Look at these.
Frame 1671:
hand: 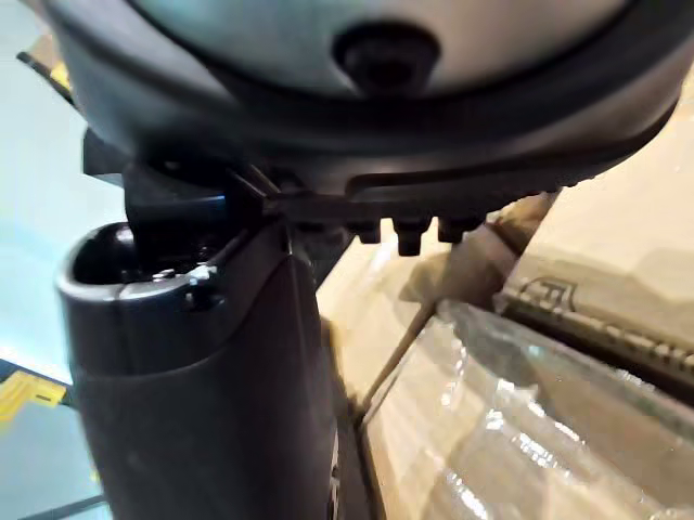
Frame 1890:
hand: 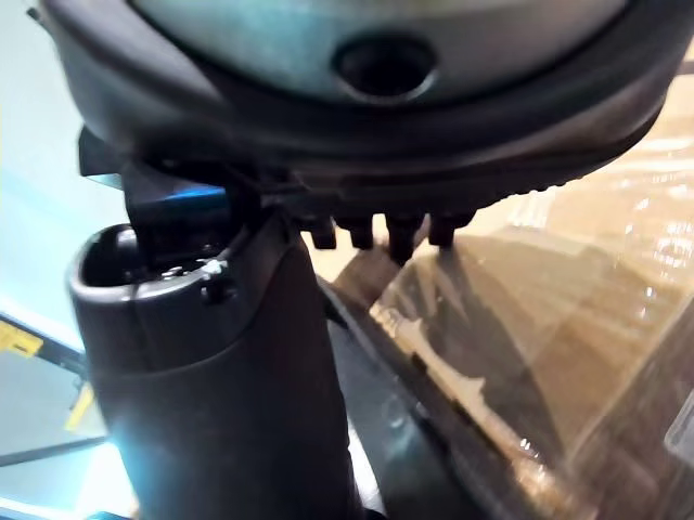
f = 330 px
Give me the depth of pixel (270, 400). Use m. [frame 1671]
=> 0.056m.
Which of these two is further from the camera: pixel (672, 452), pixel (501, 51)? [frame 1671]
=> Pixel (672, 452).
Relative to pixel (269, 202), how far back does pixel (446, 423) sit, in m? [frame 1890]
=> 0.042m.
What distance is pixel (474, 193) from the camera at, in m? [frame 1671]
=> 0.065m.
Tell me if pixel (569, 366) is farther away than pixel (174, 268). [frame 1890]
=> Yes.
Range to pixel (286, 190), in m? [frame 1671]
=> 0.063m.
